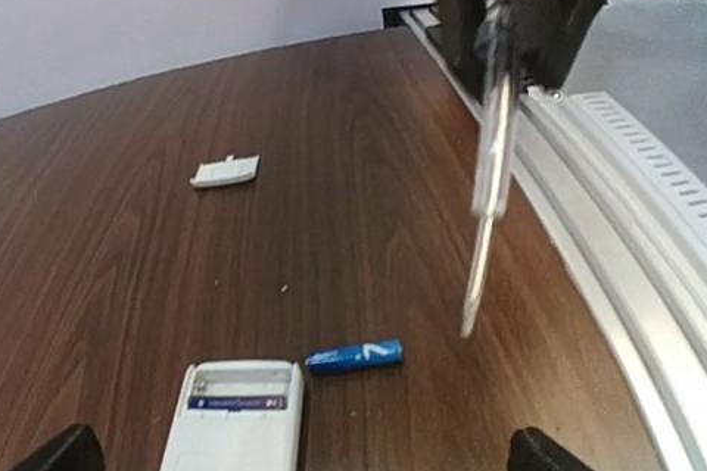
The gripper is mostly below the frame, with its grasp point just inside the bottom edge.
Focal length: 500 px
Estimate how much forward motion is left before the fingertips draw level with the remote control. roughly 5.3 centimetres
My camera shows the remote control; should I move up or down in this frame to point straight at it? down
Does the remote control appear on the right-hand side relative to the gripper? no
